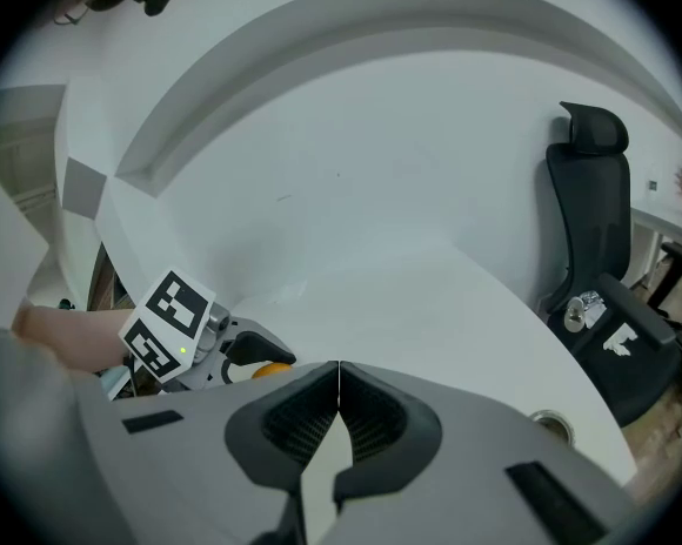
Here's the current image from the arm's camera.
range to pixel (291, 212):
50.8 centimetres
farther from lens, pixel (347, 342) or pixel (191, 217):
Pixel (191, 217)
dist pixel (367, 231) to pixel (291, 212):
23.6 centimetres
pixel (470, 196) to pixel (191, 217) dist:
96.2 centimetres
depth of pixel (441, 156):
38.9 centimetres
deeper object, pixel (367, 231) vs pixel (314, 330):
Pixel (367, 231)
